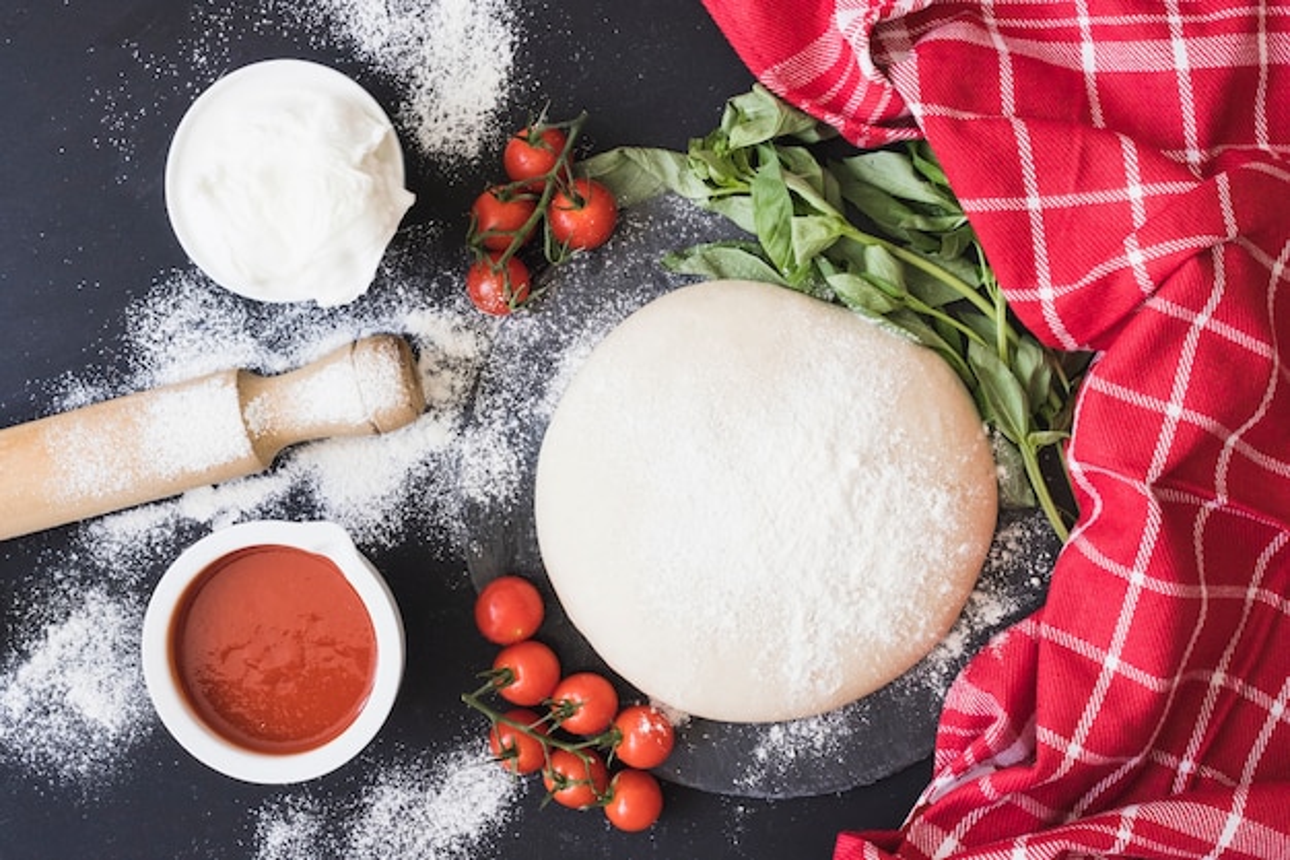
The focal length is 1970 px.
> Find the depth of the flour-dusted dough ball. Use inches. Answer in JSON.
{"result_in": 29.8}
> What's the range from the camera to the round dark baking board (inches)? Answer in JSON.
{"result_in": 31.7}
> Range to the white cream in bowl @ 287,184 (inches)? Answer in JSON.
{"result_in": 29.4}
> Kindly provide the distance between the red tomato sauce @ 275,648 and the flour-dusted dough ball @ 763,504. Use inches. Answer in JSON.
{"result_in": 7.8}
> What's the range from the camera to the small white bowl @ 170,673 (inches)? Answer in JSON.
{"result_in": 29.9}
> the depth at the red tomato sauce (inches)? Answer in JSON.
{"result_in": 30.1}
